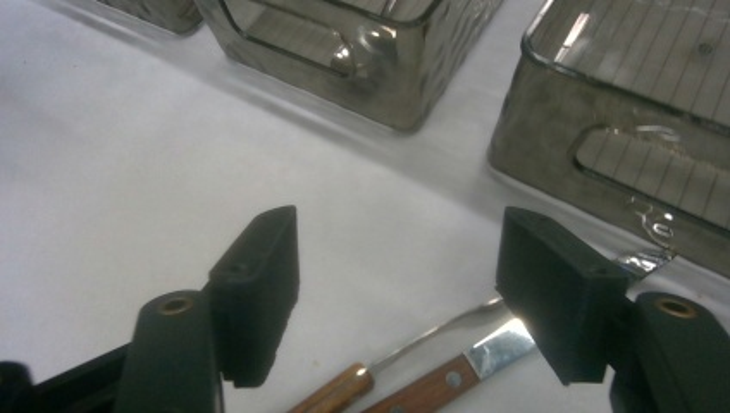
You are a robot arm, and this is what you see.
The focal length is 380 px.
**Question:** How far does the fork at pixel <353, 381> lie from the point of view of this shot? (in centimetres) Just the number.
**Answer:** 15.2

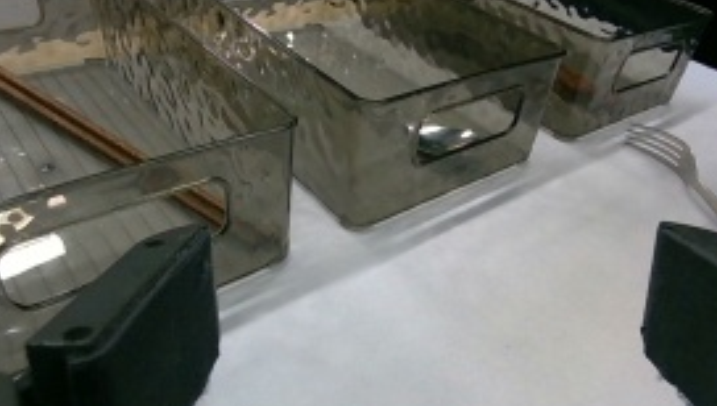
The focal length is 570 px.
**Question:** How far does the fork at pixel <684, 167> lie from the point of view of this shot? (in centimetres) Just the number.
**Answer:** 37.9

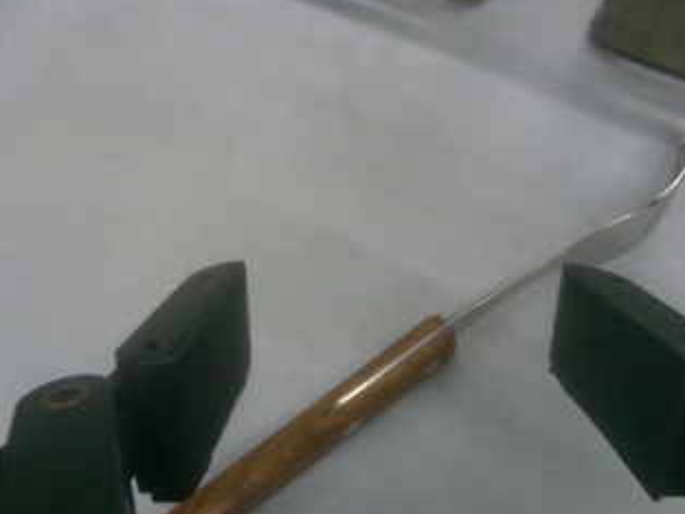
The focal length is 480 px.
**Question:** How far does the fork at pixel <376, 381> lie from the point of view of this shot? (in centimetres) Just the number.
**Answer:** 12.7

